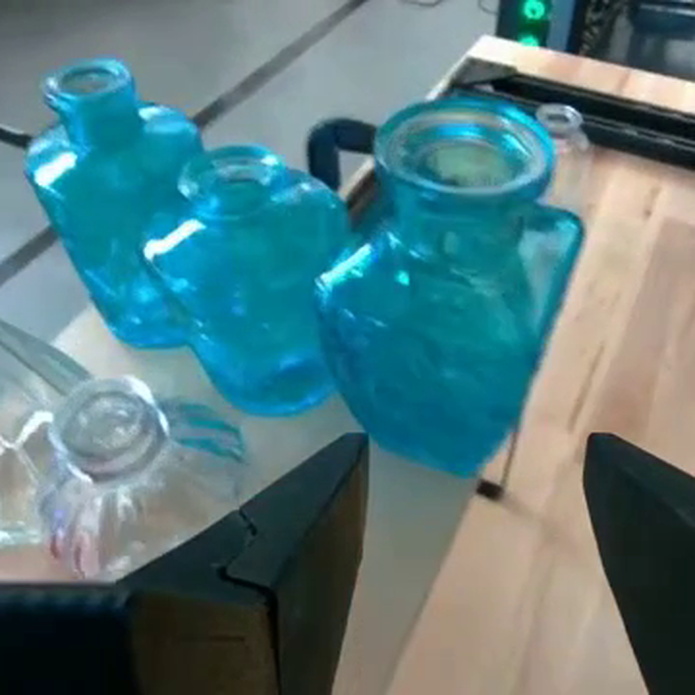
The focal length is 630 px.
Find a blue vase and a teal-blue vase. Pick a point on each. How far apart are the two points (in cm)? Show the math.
Blue vase: at (105, 161), depth ≈ 21.9 cm
Teal-blue vase: at (246, 250), depth ≈ 20.2 cm
Gap across the image ≈ 6.5 cm
Depth gap = 21.9 − 20.2 = 1.7 cm
Straight-line distance = √(gap across the image² + depth gap²) = √(6.5² + 1.7²) = 6.7 cm
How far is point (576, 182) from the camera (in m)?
0.612
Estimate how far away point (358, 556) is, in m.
0.096
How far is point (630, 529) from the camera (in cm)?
8.8
